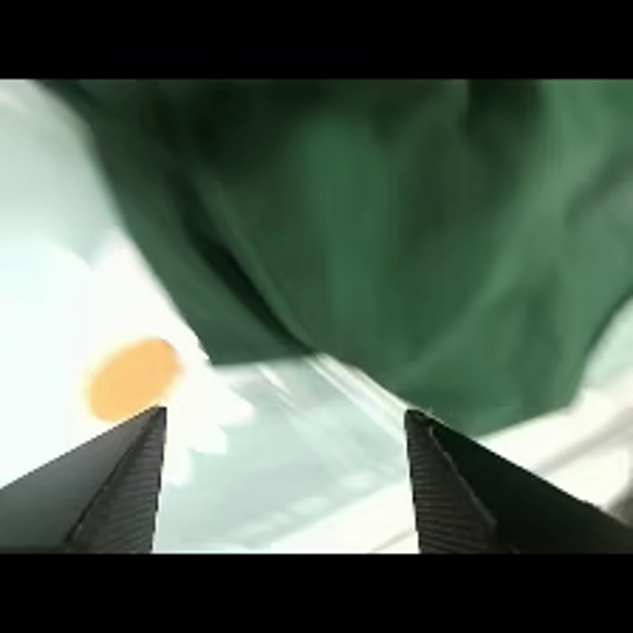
Compared with the spot at 524,382, is the spot at 55,193 closer to the camera?
yes
Can you measure the spot at 317,490 to the spot at 55,193 (cm)? Leave out the unit.
19.9
Work out how far the spot at 190,377 is from the camera's viewpoint. Use cm. Leave out the unit.
26.1
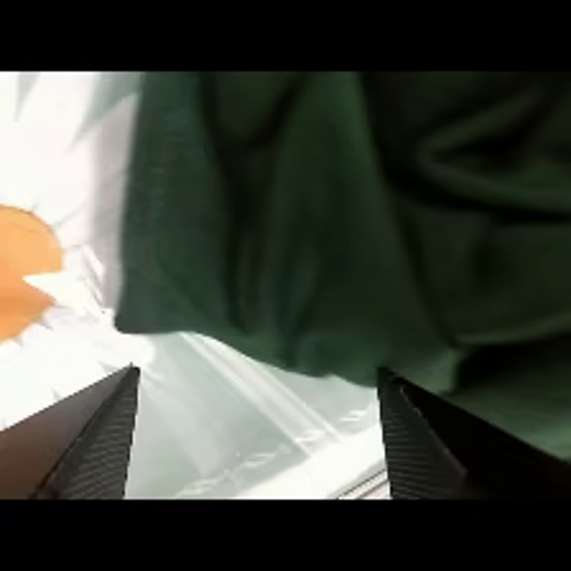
Compared with the spot at 131,174, is the spot at 39,133 closer to the camera?
yes
Can you measure the spot at 225,429 to the spot at 210,460 (cm)? Leave out the unit.
1.6
Work out how far the spot at 42,398 is from the camera's viewpoint. Use cm. Leave out the unit.
17.6
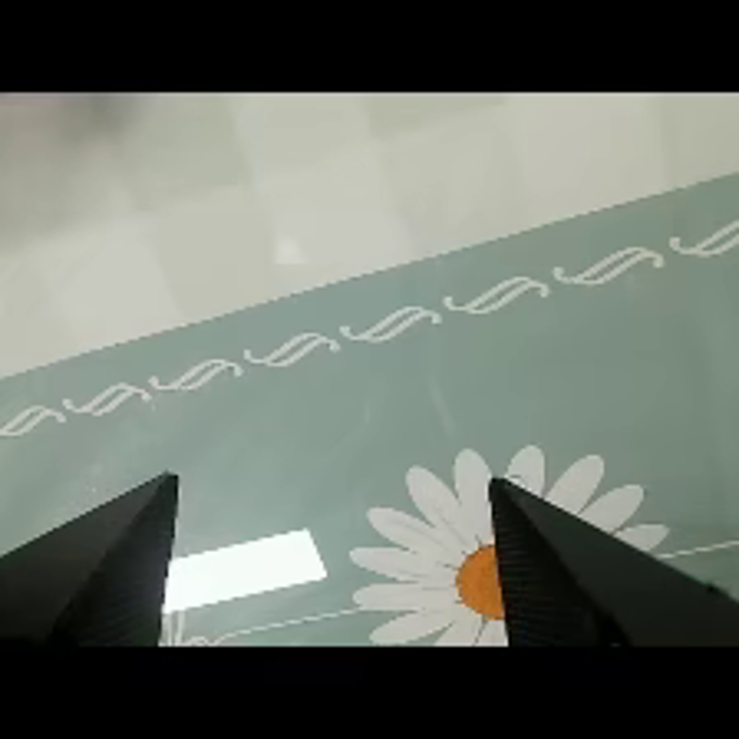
Compared with the spot at 714,133, is the spot at 456,625 closer to the camera?
no
Can you measure the spot at 714,133 to the spot at 407,229 (cm)? Leave out the unit.
9.2
Work out how far the spot at 179,460 is from the camera's viewpoint. Use cm. Leave out the unit.
29.4
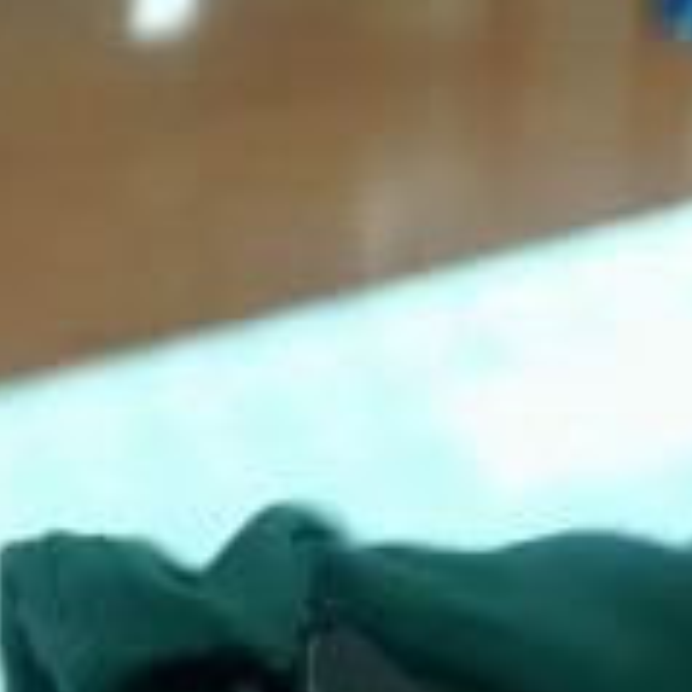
Can you measure the spot at 194,375 to the spot at 346,212 (cm)? Leave out the unit.
18.5
Work out how far the spot at 520,37 is from the camera's viewpoint. Use cm. Leave out the unit.
116.1
